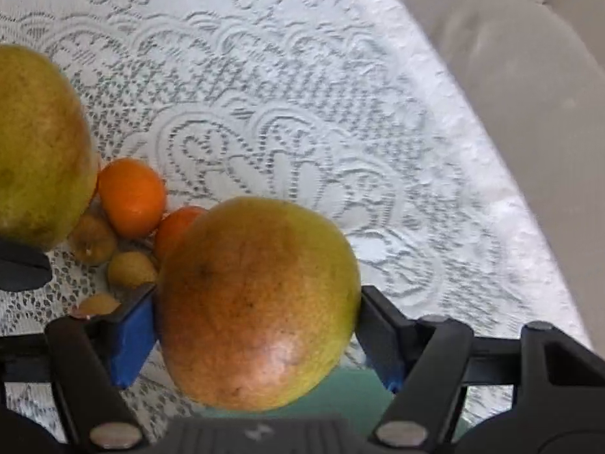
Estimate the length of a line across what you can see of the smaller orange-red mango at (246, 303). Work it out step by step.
Physical span ≈ 5.3 cm
Endpoints: (156, 297), (358, 312)
Span in pixels = sqrt((358 - 156)^2 + (312 - 297)^2) = 203 px
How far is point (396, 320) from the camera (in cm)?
10.7
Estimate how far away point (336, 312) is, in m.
0.117
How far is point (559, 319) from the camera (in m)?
0.392
